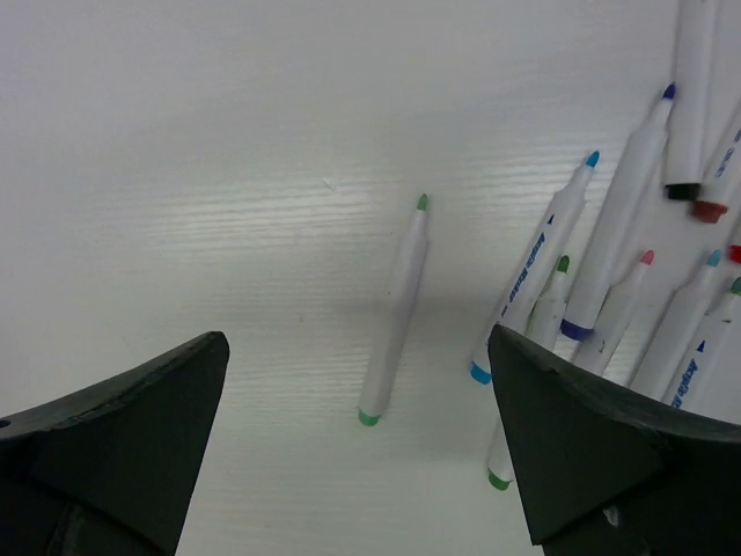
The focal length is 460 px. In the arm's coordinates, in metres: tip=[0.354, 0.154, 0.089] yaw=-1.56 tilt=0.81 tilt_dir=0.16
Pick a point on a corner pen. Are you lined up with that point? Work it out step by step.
Corner pen: pixel (408, 265)
Spot straight below the gripper: (387, 309)
Offset right in the image ≈ 0.010 m
Offset up in the image ≈ 0.022 m
Image right, in the arm's axes = (cos(yaw), sin(yaw)) = (cos(-1.56), sin(-1.56)) = (0.011, -1.000)
Image up, in the arm's axes = (-sin(yaw), cos(yaw)) = (1.000, 0.011)
Move = offset right × image right + offset up × image up = 0.010 × (0.011, -1.000) + 0.022 × (1.000, 0.011) = (0.022, -0.010) m
New position = tip + move = (0.354, 0.154) + (0.022, -0.010) = (0.376, 0.144) m
Length of the move = √(0.022² + (-0.010)²) = 0.024 m
Lined up (within 0.02 m)? 0.024 ≥ 0.02, so no
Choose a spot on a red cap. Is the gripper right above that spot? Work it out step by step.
Red cap: pixel (709, 213)
Spot straight below the gripper: (387, 309)
Offset right in the image ≈ 0.137 m
Offset up in the image ≈ 0.043 m
Image right, in the arm's axes = (cos(yaw), sin(yaw)) = (cos(-1.56), sin(-1.56)) = (0.011, -1.000)
Image up, in the arm's axes = (-sin(yaw), cos(yaw)) = (1.000, 0.011)
Move = offset right × image right + offset up × image up = 0.137 × (0.011, -1.000) + 0.043 × (1.000, 0.011) = (0.045, -0.137) m
New position = tip + move = (0.354, 0.154) + (0.045, -0.137) = (0.399, 0.017) m
Length of the move = √(0.045² + (-0.137)²) = 0.144 m
Lined up (within 0.02 m)? 0.144 ≥ 0.02, so no
